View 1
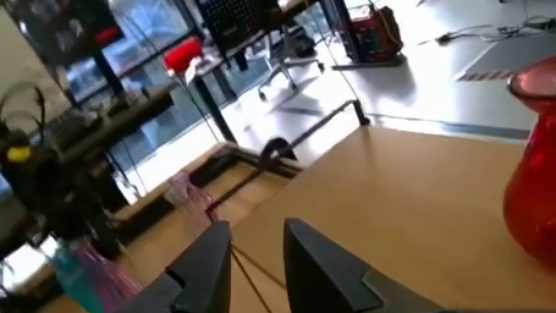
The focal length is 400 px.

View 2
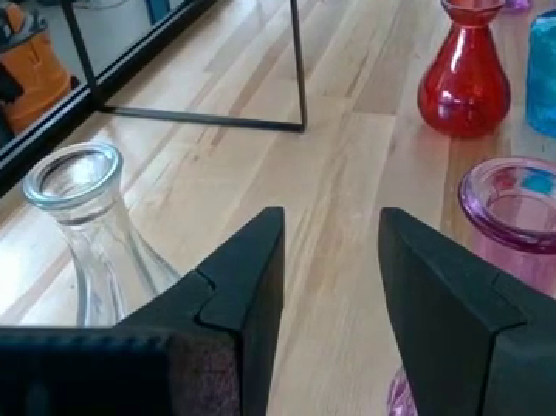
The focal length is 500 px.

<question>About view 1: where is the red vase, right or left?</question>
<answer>right</answer>
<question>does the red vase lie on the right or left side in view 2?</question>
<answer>right</answer>
